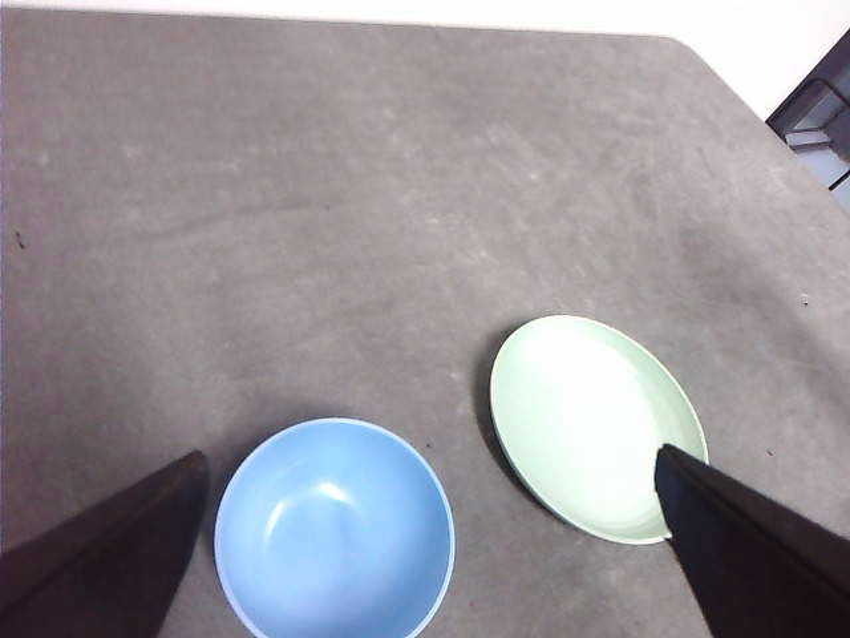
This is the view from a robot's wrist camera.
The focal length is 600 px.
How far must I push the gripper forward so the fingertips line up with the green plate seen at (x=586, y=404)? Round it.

36 cm

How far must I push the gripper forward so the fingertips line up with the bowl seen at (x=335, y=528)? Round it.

22 cm

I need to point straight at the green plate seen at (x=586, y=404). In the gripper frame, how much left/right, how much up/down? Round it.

13 cm right, 18 cm down

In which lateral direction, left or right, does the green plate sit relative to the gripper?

Right

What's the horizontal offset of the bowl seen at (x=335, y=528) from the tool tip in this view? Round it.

7 cm left

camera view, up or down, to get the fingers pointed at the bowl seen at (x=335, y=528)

Down

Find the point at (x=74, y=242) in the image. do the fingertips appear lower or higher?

Lower

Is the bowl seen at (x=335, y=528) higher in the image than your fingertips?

No

